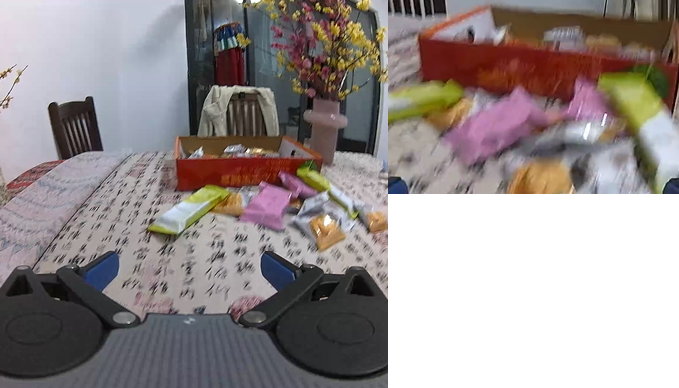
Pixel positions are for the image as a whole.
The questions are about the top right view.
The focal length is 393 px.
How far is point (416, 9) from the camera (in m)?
1.240
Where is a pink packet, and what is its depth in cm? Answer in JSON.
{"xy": [496, 126], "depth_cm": 33.9}
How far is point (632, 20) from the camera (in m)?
0.590
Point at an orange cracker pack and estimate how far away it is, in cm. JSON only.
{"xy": [541, 191], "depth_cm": 27.1}
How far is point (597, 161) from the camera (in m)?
0.292
